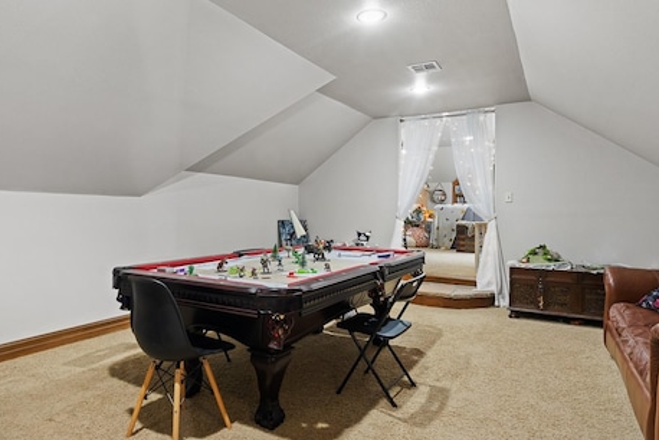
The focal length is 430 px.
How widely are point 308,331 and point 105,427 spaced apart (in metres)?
1.24

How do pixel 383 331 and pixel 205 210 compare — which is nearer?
pixel 383 331

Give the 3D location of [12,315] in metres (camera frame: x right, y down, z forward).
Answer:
(-2.61, 0.79, 3.34)

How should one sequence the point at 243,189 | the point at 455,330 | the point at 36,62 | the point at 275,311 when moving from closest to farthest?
the point at 275,311, the point at 36,62, the point at 455,330, the point at 243,189

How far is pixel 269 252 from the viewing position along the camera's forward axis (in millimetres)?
3992

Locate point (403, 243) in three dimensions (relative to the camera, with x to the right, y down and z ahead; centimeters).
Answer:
(107, 35, 652)

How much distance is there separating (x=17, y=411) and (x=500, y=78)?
4.95 meters

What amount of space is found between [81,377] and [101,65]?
2213 mm

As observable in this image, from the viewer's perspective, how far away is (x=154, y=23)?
2779mm

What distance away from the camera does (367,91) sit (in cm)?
505

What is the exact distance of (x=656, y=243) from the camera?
500 cm

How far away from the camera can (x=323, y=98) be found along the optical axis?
5.15 meters

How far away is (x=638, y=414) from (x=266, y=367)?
2.01 m

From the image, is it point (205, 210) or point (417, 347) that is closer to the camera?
point (417, 347)

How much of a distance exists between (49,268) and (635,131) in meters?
5.30

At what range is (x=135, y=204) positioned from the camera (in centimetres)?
439

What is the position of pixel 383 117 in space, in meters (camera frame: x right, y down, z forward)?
(0.76, -1.50, 6.37)

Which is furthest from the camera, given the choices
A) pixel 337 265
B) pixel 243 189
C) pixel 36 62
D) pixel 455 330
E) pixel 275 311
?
pixel 243 189

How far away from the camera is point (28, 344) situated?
11.1ft

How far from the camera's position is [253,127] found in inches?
177

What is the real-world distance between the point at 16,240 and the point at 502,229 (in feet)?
17.5

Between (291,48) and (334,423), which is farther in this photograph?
(291,48)

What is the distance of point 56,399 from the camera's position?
261cm
